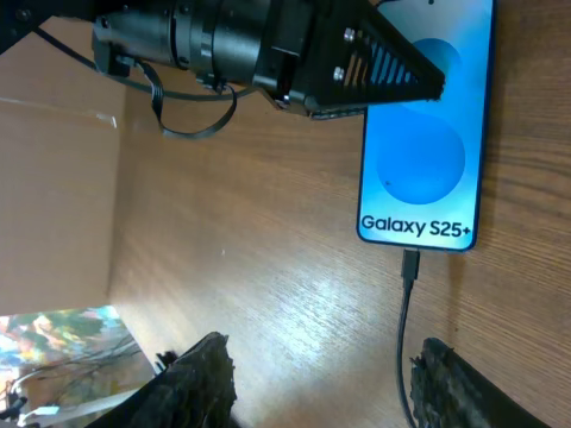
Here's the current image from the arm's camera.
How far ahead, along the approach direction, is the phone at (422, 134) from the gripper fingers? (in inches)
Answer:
~6.7 in
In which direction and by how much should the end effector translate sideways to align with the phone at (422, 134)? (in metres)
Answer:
Right by 0.060 m
